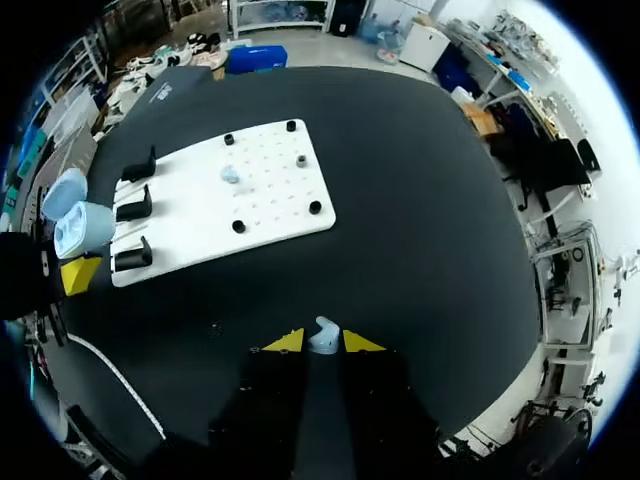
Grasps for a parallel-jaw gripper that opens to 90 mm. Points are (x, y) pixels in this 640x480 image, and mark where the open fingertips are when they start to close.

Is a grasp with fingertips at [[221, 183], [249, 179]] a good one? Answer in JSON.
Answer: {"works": true}

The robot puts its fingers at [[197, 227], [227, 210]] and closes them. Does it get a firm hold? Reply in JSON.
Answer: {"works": false, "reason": "misses"}

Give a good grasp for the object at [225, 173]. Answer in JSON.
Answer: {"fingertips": [[218, 193], [248, 176]]}

